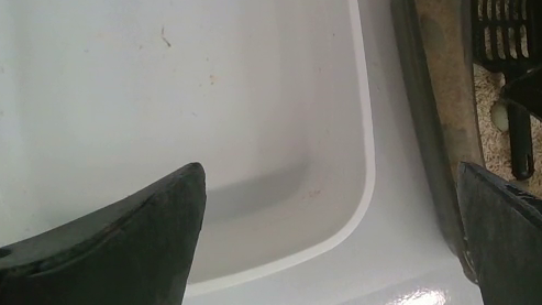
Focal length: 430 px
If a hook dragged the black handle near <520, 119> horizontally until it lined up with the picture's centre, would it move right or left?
left
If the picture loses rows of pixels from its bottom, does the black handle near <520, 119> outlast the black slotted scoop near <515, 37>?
no
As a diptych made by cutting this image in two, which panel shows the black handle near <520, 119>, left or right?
right
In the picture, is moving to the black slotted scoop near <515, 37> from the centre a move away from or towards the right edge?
towards
